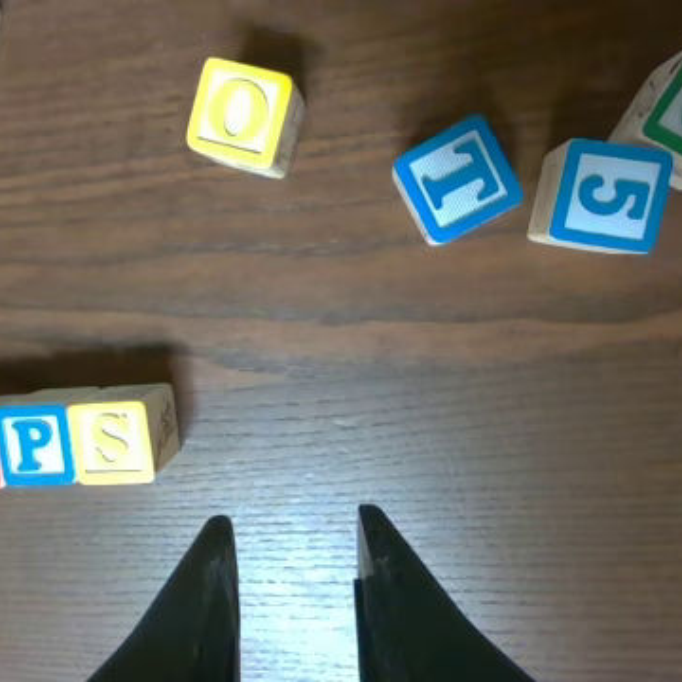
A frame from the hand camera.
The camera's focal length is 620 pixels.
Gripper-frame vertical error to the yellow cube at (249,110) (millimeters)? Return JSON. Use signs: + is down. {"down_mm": -56}
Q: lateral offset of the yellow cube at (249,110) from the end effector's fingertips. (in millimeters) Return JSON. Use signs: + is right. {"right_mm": -10}
